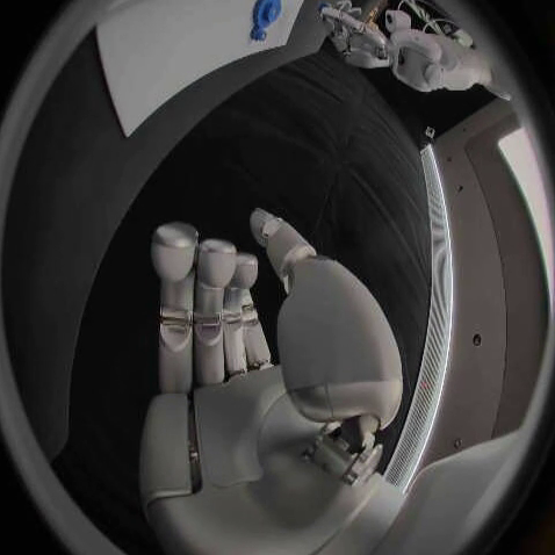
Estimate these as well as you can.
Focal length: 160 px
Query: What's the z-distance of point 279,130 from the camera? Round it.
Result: I'd say 67 cm.
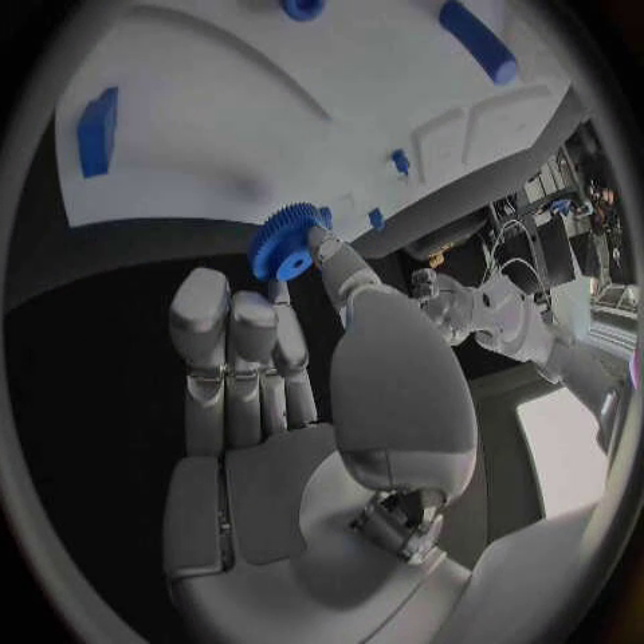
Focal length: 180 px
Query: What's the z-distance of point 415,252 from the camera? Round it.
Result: I'd say 120 cm.
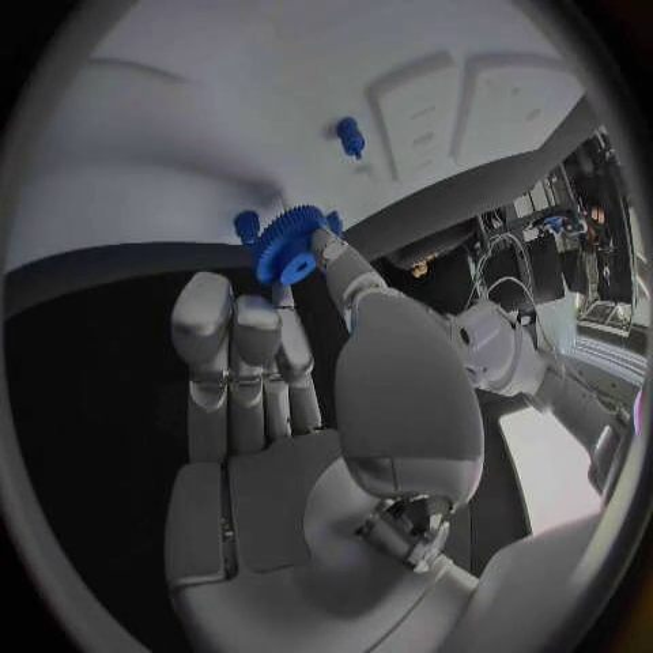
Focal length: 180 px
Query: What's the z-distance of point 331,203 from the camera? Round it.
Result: I'd say 18 cm.
